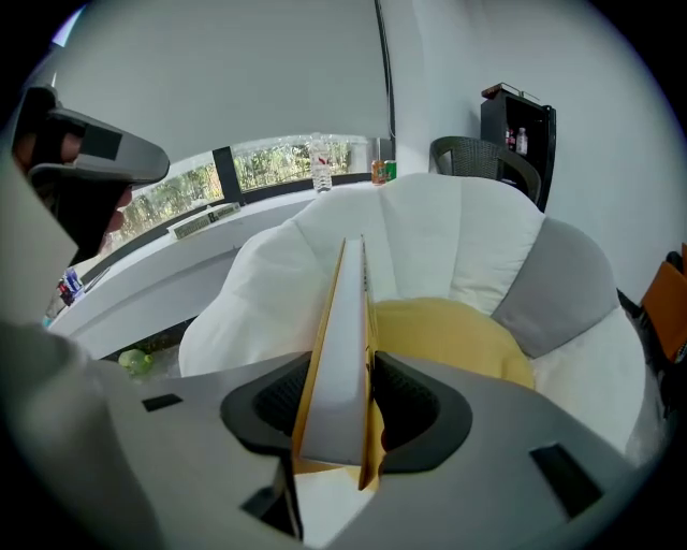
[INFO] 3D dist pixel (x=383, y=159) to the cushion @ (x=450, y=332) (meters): 1.110
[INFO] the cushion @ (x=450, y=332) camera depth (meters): 0.245
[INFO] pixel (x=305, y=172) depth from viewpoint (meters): 0.806
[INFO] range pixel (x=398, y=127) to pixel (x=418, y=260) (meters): 0.923
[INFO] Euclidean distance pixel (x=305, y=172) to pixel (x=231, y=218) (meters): 0.547
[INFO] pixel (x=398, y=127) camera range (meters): 0.739
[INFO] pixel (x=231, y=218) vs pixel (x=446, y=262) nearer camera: pixel (x=446, y=262)
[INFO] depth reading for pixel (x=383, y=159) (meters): 0.937
